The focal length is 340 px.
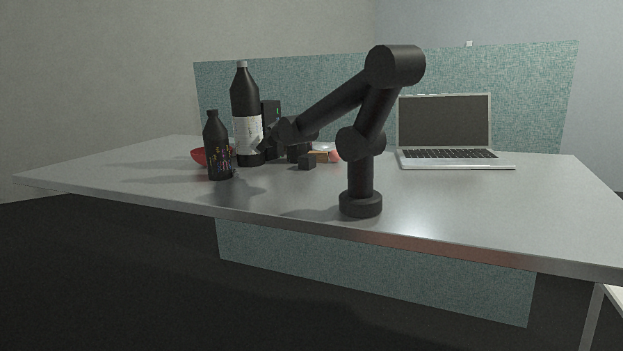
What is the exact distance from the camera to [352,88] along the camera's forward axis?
0.604 metres

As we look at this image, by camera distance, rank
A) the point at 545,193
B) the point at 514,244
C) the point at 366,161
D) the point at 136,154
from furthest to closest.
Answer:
1. the point at 136,154
2. the point at 545,193
3. the point at 366,161
4. the point at 514,244

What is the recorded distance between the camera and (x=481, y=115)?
1.108m

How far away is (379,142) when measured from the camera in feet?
2.109

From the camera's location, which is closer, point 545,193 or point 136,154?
point 545,193

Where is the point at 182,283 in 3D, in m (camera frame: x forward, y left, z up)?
(1.885, 0.716, -0.597)

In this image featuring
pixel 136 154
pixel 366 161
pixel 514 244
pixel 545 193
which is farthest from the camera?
pixel 136 154

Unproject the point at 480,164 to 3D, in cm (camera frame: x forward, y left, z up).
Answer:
(94.1, -46.8, 3.2)

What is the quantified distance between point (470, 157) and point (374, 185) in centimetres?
36.9

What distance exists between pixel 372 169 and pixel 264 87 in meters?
1.114

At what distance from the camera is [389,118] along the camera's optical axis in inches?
56.74

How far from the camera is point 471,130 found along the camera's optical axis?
1.110 meters

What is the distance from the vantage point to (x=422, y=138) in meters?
1.132

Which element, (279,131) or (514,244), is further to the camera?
(279,131)

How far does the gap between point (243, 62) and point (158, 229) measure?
1.970 m

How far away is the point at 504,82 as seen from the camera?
48.61 inches

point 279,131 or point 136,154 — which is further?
point 136,154

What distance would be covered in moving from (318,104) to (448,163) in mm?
475

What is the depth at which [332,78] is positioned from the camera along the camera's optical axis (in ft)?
4.884

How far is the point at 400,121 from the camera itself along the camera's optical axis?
114.5cm

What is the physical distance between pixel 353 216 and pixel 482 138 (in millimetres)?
676

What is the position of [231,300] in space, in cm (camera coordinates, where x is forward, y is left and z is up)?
(172.5, 40.8, -63.4)

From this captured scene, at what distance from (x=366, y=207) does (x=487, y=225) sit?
218 millimetres
